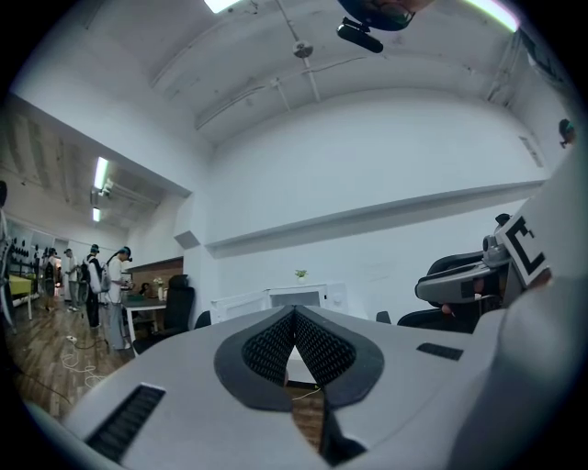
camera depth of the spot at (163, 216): 225.5 centimeters
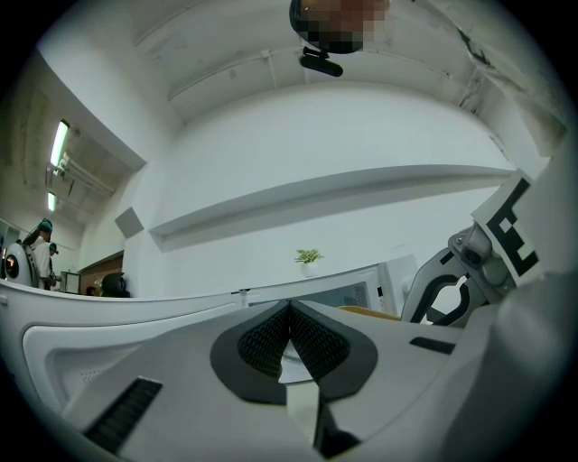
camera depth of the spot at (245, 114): 106.1 centimeters
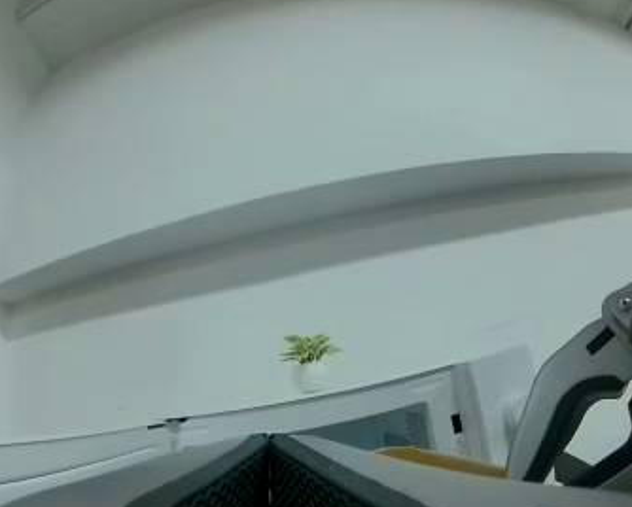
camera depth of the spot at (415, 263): 79.6 centimeters
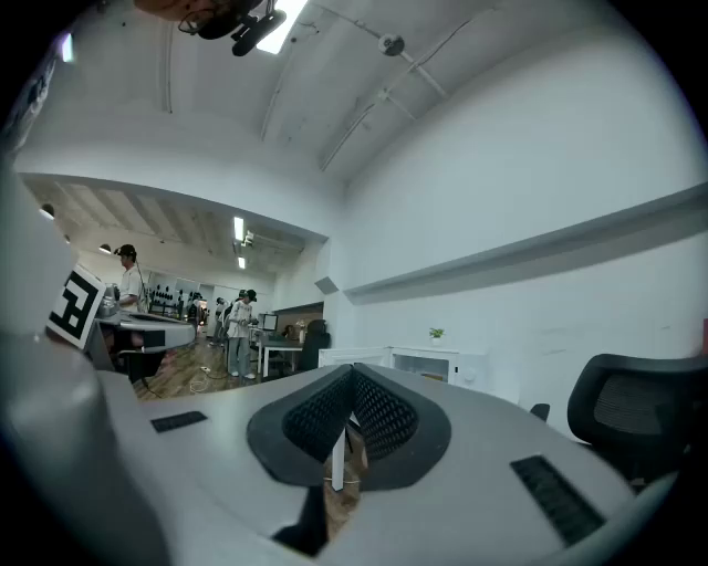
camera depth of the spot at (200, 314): 464.7 centimeters
